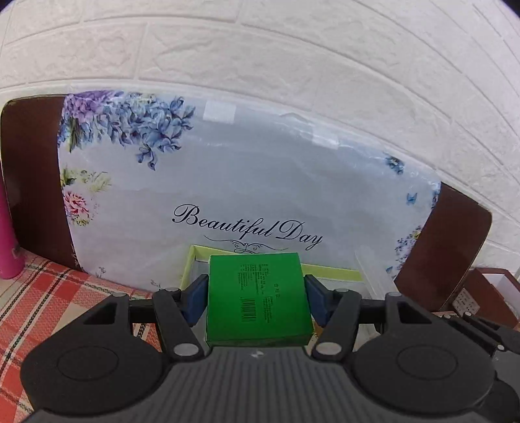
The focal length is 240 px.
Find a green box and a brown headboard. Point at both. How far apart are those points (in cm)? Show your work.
Green box: at (258, 299), depth ≈ 12.3 cm
Brown headboard: at (445, 241), depth ≈ 29.5 cm
Difference across the image ≈ 29.8 cm
Depth difference = 29.5 − 12.3 = 17.2 cm
Straight-line distance = √(difference across the image² + depth difference²) = √(29.8² + 17.2²) = 34.4 cm
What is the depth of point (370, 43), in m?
0.187
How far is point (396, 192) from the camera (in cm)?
25.1
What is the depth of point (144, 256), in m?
0.280
